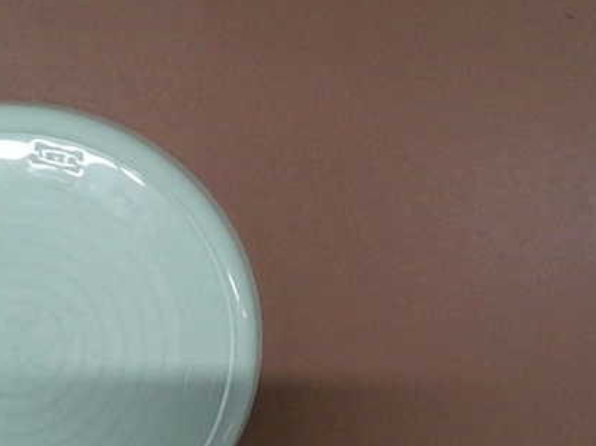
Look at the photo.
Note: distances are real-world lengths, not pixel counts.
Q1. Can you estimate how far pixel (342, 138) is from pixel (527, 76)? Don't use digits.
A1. ten centimetres

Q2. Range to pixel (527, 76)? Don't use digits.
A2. twenty-eight centimetres

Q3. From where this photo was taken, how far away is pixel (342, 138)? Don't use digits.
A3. twenty-five centimetres

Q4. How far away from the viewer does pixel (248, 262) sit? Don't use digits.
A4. twenty-two centimetres

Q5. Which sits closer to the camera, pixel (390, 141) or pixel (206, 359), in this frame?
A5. pixel (206, 359)

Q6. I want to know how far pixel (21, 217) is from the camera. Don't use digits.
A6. nineteen centimetres

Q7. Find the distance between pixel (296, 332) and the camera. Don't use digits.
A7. twenty-three centimetres

